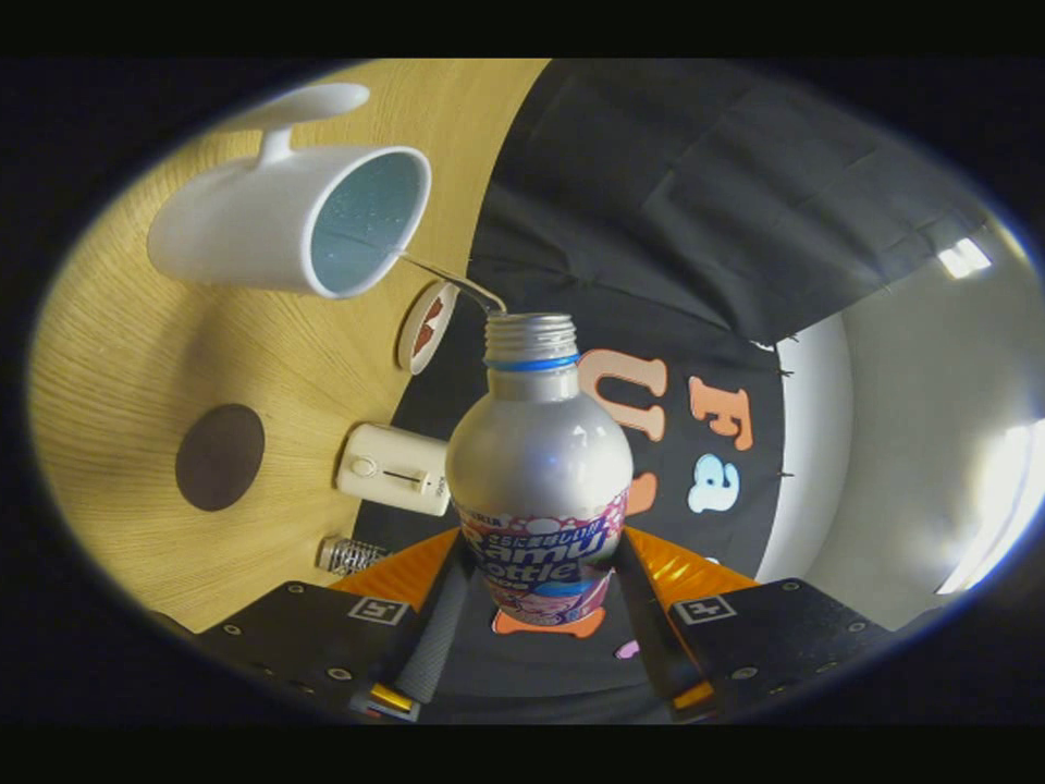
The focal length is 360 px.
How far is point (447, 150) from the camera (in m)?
0.314
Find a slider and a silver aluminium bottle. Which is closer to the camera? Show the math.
Slider: at (420, 481), depth ≈ 48.4 cm
Silver aluminium bottle: at (538, 468), depth ≈ 9.9 cm
Compare the depths: 9.9 < 48.4
Answer: silver aluminium bottle
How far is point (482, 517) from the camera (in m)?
0.106
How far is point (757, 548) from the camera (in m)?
0.898
